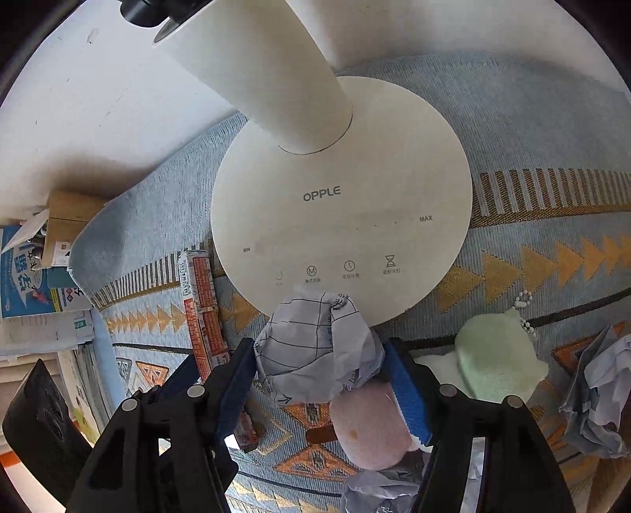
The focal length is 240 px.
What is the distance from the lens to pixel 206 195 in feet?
0.567

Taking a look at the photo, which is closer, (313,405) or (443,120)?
(443,120)

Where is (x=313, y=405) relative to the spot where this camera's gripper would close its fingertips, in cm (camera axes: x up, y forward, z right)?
(-4.5, 1.4, -0.4)

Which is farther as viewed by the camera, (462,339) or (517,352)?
(462,339)

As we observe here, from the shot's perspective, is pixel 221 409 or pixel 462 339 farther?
pixel 462 339

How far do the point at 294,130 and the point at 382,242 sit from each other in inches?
2.74

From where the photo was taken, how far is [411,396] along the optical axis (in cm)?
8.0

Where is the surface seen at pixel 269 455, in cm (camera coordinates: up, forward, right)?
(-14.5, 15.9, -4.0)

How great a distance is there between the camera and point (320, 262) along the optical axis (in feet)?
0.402

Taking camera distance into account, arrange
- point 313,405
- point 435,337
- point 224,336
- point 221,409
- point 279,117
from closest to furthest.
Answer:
point 221,409 → point 279,117 → point 435,337 → point 313,405 → point 224,336

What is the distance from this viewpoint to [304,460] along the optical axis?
0.147 meters

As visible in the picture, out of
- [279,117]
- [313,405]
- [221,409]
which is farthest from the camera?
[313,405]

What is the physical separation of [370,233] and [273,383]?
0.082 meters

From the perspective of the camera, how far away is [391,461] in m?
0.095

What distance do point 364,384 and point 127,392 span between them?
1.193ft

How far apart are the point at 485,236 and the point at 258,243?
0.126 m

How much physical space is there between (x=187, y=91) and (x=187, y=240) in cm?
12.5

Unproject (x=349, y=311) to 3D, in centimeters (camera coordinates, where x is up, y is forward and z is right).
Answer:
(-1.3, 10.3, 1.3)

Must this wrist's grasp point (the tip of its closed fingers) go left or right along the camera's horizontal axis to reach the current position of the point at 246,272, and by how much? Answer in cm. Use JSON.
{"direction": "left", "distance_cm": 4.3}

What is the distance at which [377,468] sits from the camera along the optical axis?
0.320 feet

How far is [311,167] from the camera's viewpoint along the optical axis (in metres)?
0.122

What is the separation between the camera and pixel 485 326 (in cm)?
9.0

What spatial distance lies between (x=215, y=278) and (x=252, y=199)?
6.9 centimetres

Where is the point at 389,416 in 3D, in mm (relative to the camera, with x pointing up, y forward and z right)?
(-66, 100, 35)

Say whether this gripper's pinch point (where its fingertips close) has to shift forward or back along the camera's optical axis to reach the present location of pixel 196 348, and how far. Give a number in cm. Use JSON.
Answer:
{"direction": "forward", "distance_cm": 2.4}

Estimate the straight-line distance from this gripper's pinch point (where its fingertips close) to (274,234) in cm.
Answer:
6.6

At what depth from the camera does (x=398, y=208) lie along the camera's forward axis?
107 mm
